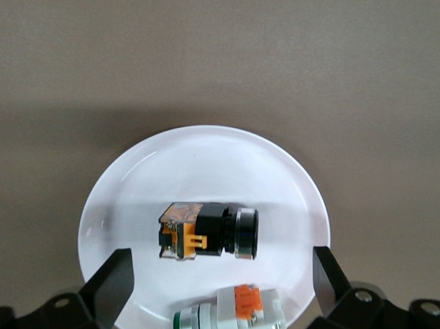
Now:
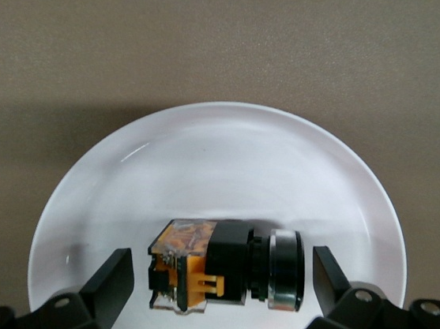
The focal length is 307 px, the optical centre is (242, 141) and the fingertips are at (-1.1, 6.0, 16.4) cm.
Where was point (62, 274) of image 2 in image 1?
[99, 238]
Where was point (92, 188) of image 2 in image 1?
[118, 181]
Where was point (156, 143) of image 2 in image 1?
[161, 151]
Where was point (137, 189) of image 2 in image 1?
[149, 181]
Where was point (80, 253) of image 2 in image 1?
[110, 225]
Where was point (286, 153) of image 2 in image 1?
[251, 157]
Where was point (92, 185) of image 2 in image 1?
[118, 179]
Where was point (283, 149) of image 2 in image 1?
[249, 155]
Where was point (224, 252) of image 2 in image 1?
[207, 221]
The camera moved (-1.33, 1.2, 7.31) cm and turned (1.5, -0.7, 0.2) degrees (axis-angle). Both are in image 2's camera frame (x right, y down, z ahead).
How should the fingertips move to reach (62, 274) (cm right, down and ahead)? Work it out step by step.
Same point in image 1: (99, 238)
Lens distortion: small
Without the rotation = (99, 238) rotated by (-1.5, 0.7, -0.2) degrees = (103, 247)
Parallax in x = 103 - 62 = 41 px
Pixels from centre = 103 - 242 = -139 px
Depth = (focal length * move right - pixels from centre * move ahead) / parallax = (307 * (-1.33) - (-139) * 7.31) / 41 = (-408.31 - (-1016.09)) / 41 = 607.78 / 41 = 14.8 cm
Right of the camera ≈ -8.8 cm
Down from the camera ≈ 6.5 cm
Offset = (right, down, depth) - fingertips = (-8.8, 6.5, 14.8) - (-1.1, 6.0, 16.4) = (-7.7, 0.5, -1.6) cm
Would the fingertips close on that exact spot? no
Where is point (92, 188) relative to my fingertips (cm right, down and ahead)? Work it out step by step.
Same point in image 1: (118, 181)
Lens distortion: small
Without the rotation = (118, 181) rotated by (-1.5, 0.7, -0.2) degrees = (122, 189)
Parallax in x = 122 - 92 = 30 px
Pixels from centre = 122 - 242 = -120 px
Depth = (focal length * move right - pixels from centre * move ahead) / parallax = (307 * (-1.33) - (-120) * 7.31) / 30 = (-408.31 - (-877.2)) / 30 = 468.89 / 30 = 15.6 cm
Right of the camera = (x - centre x) * depth / focal length = (92 - 242) * 15.6 / 307 = -7.6 cm
Down from the camera = (y - centre y) * depth / focal length = (188 - 141) * 15.6 / 307 = 2.4 cm
Offset = (right, down, depth) - fingertips = (-7.6, 2.4, 15.6) - (-1.1, 6.0, 16.4) = (-6.5, -3.6, -0.8) cm
Would the fingertips close on that exact spot? no
